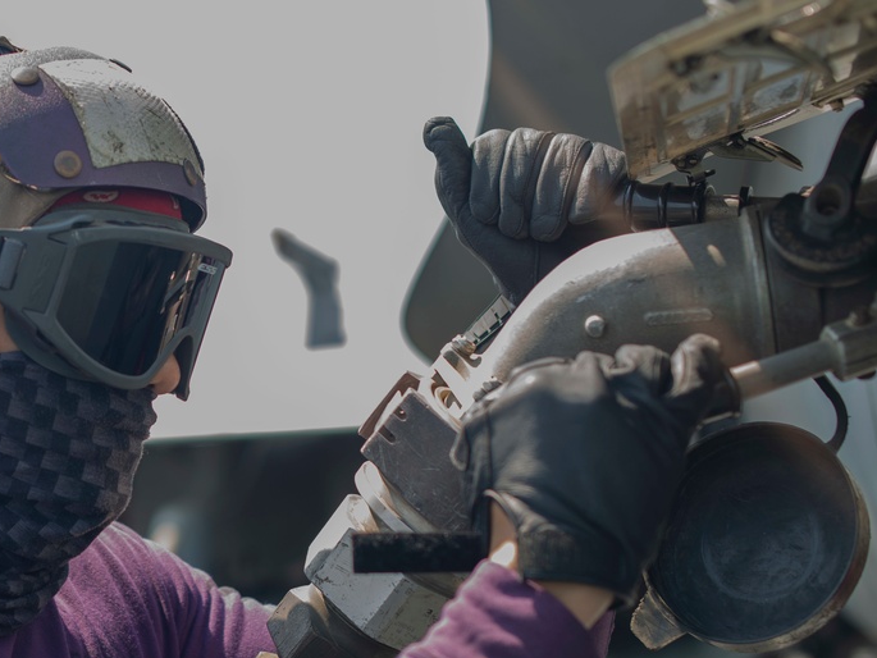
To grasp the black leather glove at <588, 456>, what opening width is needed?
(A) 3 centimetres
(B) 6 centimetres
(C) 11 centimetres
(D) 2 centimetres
C
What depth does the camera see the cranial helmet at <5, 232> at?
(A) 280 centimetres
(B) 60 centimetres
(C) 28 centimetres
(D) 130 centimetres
D
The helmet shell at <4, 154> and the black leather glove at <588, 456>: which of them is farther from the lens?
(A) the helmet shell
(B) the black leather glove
A
